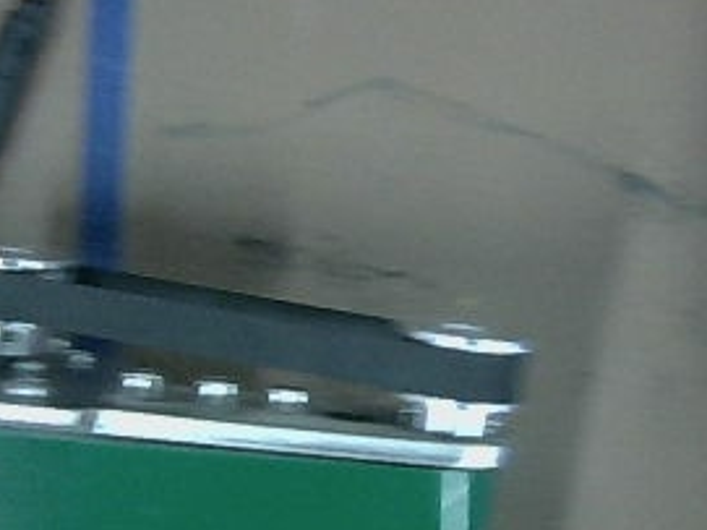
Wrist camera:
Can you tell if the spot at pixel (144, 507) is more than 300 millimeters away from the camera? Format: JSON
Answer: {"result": false}
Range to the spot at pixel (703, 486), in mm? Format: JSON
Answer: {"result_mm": 291}
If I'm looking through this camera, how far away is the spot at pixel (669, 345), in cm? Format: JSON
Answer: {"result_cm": 28.6}
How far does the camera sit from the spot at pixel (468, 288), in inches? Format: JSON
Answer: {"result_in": 11.1}
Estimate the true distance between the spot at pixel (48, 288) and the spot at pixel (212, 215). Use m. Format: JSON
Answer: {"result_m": 0.053}
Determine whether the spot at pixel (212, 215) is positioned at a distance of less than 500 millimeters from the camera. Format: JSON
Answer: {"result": true}
